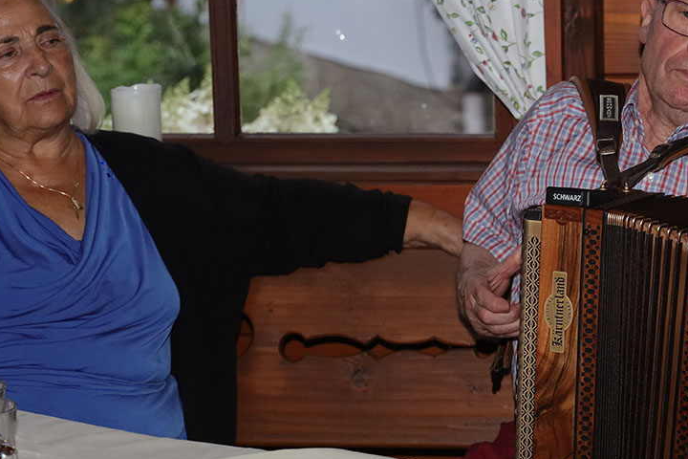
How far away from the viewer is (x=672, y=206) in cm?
163

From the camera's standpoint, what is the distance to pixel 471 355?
224cm

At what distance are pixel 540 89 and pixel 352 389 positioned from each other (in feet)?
2.52

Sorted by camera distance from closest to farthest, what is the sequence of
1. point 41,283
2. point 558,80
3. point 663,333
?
1. point 663,333
2. point 41,283
3. point 558,80

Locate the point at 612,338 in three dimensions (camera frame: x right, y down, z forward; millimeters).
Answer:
(377, 154, 1614)

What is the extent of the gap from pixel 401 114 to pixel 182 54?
0.57 metres

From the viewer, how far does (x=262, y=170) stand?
2736 millimetres

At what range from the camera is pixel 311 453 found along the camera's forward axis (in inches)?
51.1

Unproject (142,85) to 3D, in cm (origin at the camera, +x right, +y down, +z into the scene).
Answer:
(-45, -32, 258)

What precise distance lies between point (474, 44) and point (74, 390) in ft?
3.71

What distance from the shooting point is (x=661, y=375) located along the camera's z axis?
1567 millimetres

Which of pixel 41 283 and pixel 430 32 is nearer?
pixel 41 283

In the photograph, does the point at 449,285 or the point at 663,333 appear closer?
the point at 663,333

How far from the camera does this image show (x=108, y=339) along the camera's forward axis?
203 cm

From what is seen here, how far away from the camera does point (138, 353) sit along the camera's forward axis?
205cm

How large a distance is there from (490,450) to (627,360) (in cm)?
42

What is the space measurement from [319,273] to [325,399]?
0.80 feet

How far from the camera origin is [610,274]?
1.60 meters

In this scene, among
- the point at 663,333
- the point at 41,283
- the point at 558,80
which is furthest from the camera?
the point at 558,80

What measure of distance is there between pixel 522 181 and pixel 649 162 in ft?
0.93

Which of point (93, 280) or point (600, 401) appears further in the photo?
point (93, 280)

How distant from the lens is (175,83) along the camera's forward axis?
9.38 feet

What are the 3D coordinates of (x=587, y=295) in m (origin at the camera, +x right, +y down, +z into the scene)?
(0.34, 0.09, 1.62)
